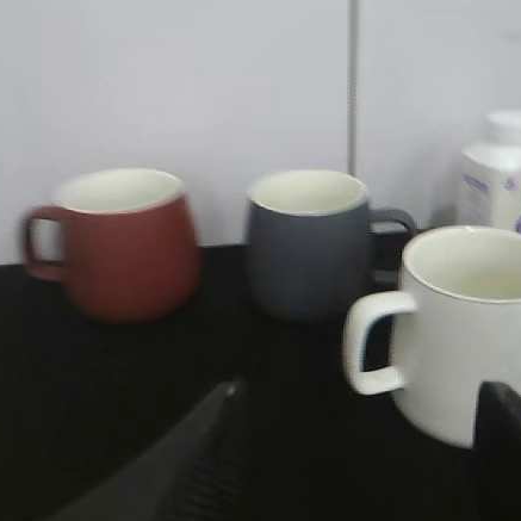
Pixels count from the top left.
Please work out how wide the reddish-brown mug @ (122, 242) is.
115 millimetres

